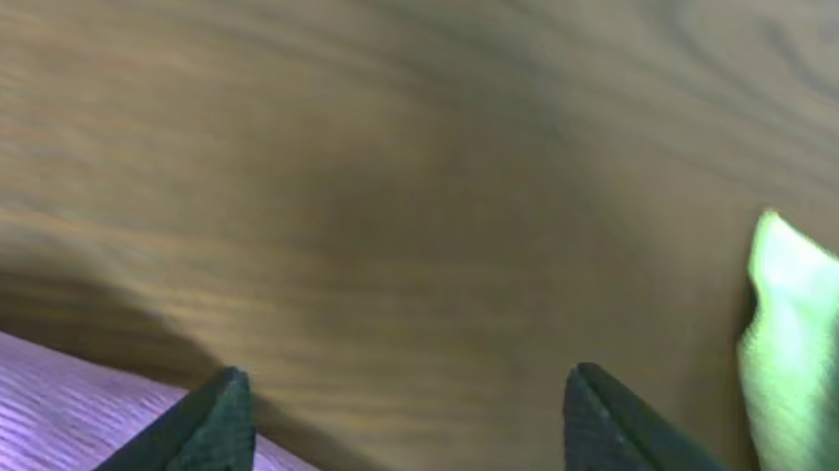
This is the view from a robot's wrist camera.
Gripper direction (vertical, image) to get closer to the green cloth @ (836, 420): down.
Side of the green cloth @ (836, 420) the gripper is on (as seen in the image): left
